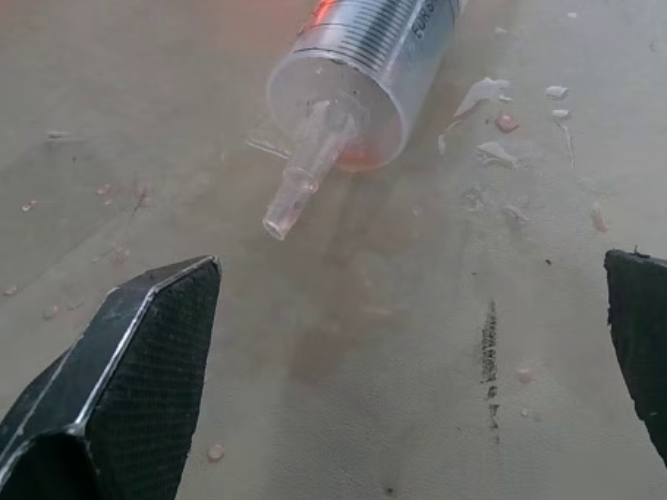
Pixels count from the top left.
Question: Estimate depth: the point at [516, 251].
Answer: approximately 13.5 cm

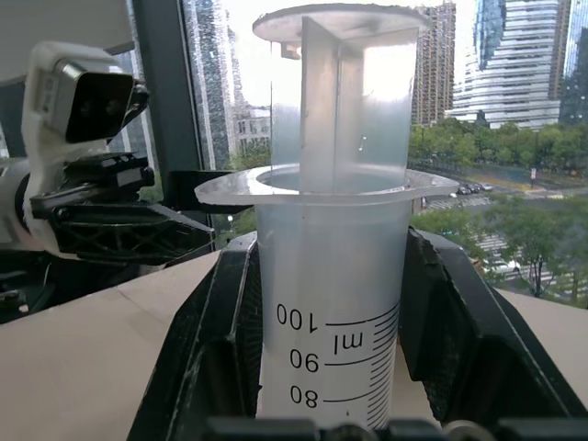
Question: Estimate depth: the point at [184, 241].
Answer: approximately 15.4 cm

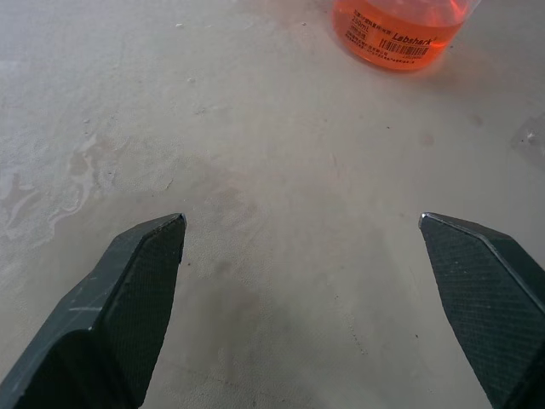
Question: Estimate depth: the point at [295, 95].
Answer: approximately 16.4 cm

